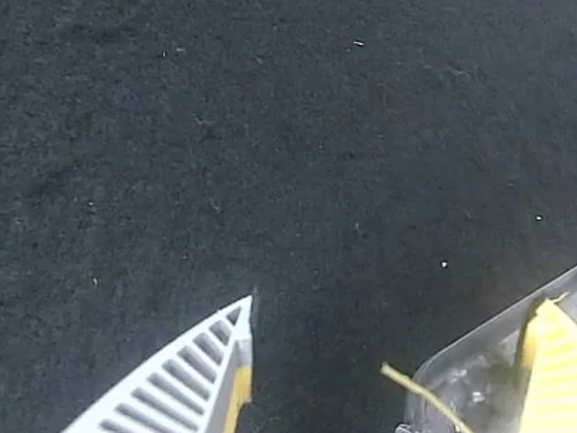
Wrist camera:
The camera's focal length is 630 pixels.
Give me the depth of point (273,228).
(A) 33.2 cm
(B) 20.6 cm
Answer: (B)
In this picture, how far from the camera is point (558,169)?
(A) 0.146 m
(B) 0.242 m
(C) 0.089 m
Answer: (B)
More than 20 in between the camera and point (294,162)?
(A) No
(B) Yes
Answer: (A)
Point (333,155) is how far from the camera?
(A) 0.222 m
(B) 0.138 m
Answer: (A)
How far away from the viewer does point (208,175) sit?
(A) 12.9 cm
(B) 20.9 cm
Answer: (B)
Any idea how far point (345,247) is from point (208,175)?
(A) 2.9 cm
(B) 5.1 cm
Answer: (B)
